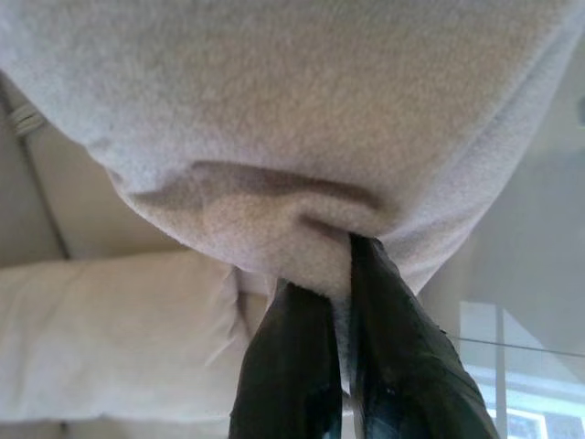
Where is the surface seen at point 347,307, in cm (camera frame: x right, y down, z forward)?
(1.0, 1.5, 6.6)

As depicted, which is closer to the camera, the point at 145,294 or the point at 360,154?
the point at 360,154

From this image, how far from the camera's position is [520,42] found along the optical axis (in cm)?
6.2

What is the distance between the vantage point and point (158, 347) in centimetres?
45.8

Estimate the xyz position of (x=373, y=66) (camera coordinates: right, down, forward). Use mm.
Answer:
(13, -25, 59)

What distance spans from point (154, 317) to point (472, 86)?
45.4cm

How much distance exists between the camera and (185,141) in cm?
6.1

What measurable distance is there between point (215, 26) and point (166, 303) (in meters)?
0.432

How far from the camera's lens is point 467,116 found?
0.064 m

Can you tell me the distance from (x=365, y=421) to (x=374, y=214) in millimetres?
37

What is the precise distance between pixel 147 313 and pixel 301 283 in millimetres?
434

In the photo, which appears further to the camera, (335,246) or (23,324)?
(23,324)

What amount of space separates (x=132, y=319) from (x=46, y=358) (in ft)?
0.543

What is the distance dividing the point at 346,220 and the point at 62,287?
0.510 metres

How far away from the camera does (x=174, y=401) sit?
1.668 feet

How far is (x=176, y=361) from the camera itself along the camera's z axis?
0.467m

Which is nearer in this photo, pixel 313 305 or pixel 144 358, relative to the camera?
pixel 313 305

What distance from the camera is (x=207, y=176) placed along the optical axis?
6.7 centimetres

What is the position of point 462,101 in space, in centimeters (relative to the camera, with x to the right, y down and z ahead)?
(2.9, -2.1, 6.3)

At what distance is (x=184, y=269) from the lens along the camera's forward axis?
444 mm

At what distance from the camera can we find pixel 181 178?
69 millimetres
